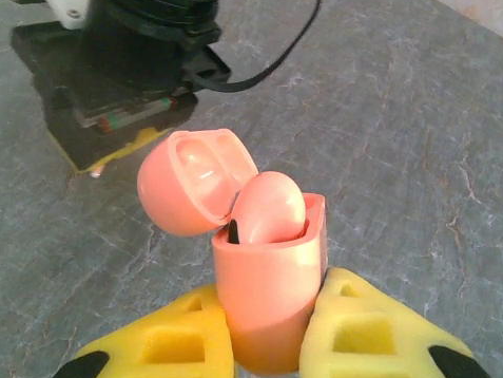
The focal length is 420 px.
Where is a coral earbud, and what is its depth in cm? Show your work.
Position in the image: (270, 208)
Opposite edges: (232, 209), (304, 206)
Apparent size = sqrt((304 - 232)**2 + (209 - 206)**2) = 72 px
Actual size ~ 1.5 cm
Distance = focal length * actual size / apparent size = 420 * 1.5 / 72 = 8.8 cm
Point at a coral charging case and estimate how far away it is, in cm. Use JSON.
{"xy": [267, 327], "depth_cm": 7.4}
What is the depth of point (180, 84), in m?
0.229
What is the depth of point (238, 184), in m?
0.098
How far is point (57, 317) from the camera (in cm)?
22.0
